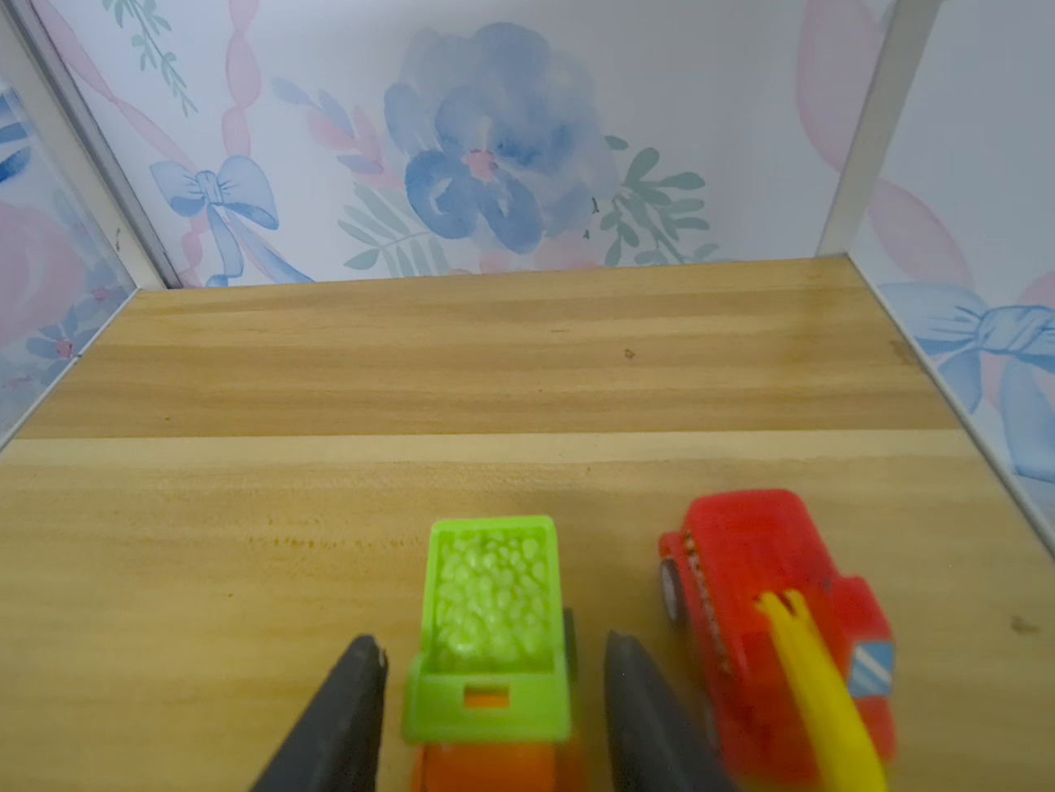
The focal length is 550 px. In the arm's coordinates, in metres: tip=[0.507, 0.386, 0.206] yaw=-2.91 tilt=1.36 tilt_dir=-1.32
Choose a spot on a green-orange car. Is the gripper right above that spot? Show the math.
Green-orange car: at (494, 710)
Spot straight below the gripper: (486, 665)
Error right in the image ≈ 0.001 m
Error up in the image ≈ -0.008 m
Image right, in the arm's axes = (cos(yaw), sin(yaw)) = (cos(-2.91), sin(-2.91)) = (-0.973, -0.230)
Image up, in the arm's axes = (-sin(yaw), cos(yaw)) = (0.230, -0.973)
Move = error right * image right + error up * image up = 0.001 * (-0.973, -0.230) + (-0.008) * (0.230, -0.973) = (-0.003, 0.008) m
Target = tip + move = (0.507, 0.386) + (-0.003, 0.008) = (0.504, 0.394) m
Distance to move = sqrt((-0.003)^2 + 0.008^2) = 0.009 m
Lined up (within 0.02 m)? 0.009 < 0.02, so yes
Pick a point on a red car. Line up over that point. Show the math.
Red car: at (769, 609)
Spot straight below the gripper: (486, 665)
Error right in the image ≈ 0.048 m
Error up in the image ≈ 0.005 m
Image right, in the arm's axes = (cos(yaw), sin(yaw)) = (cos(-2.91), sin(-2.91)) = (-0.973, -0.230)
Image up, in the arm's axes = (-sin(yaw), cos(yaw)) = (0.230, -0.973)
Move = error right * image right + error up * image up = 0.048 * (-0.973, -0.230) + 0.005 * (0.230, -0.973) = (-0.046, -0.016) m
Target = tip + move = (0.507, 0.386) + (-0.046, -0.016) = (0.461, 0.370) m
Distance to move = sqrt((-0.046)^2 + (-0.016)^2) = 0.049 m
Lined up before moving (within 0.02 m)? 0.049 >= 0.02, so no
